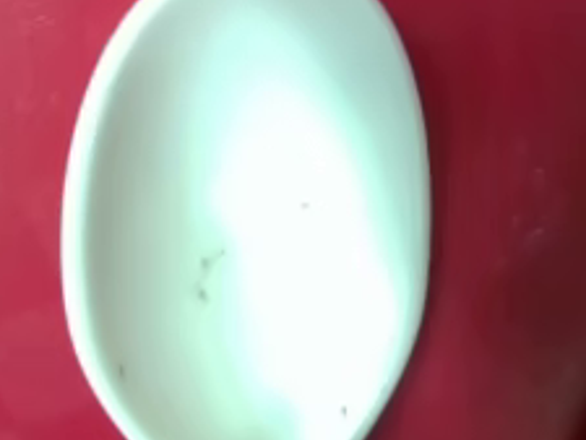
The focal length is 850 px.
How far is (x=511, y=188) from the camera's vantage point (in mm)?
85

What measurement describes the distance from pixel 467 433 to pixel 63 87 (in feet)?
0.190

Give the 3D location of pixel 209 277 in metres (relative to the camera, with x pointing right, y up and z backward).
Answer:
(-0.008, -0.006, -0.082)

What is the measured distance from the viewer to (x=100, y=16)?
7.6 centimetres

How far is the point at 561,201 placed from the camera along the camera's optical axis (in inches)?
3.39

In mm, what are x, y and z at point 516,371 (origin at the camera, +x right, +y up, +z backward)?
(25, -17, -93)

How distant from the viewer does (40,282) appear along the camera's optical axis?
8.6 centimetres

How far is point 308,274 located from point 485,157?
0.069ft

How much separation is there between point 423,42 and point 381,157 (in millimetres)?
11

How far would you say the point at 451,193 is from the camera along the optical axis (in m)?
0.085

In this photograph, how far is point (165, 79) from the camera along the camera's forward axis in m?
0.075

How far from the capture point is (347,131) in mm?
77

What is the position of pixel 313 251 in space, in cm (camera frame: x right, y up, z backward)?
(0.2, -0.3, -8.1)

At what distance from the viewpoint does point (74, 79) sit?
0.257 feet

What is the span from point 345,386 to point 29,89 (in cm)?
4.3

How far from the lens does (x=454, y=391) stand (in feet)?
0.308

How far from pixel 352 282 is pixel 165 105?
0.97 inches
